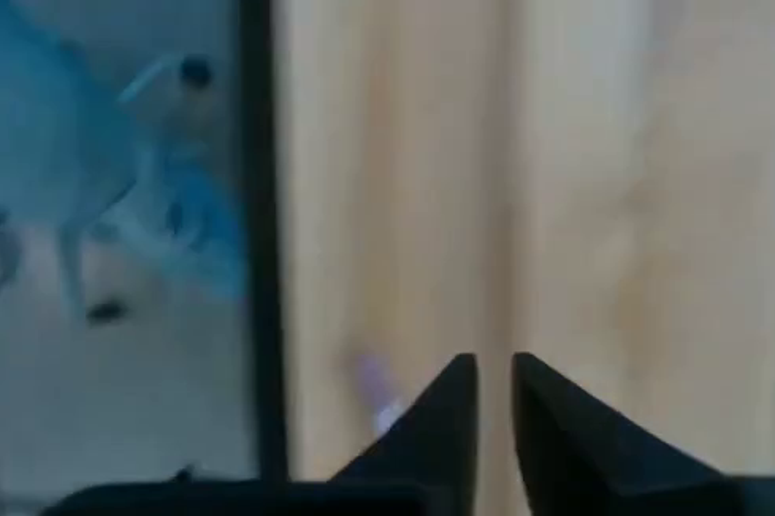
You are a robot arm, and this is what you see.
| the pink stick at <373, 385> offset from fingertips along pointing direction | 0.08 m. |
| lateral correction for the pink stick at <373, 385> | Left. |
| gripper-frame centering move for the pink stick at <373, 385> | Left: 0.04 m, down: 0.05 m. |
